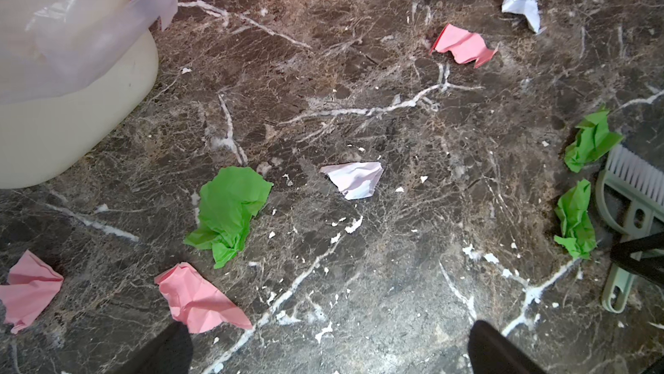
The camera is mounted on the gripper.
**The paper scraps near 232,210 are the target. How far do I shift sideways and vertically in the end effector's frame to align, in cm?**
left by 8.0; down by 5.1

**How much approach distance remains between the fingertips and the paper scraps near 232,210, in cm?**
15.0

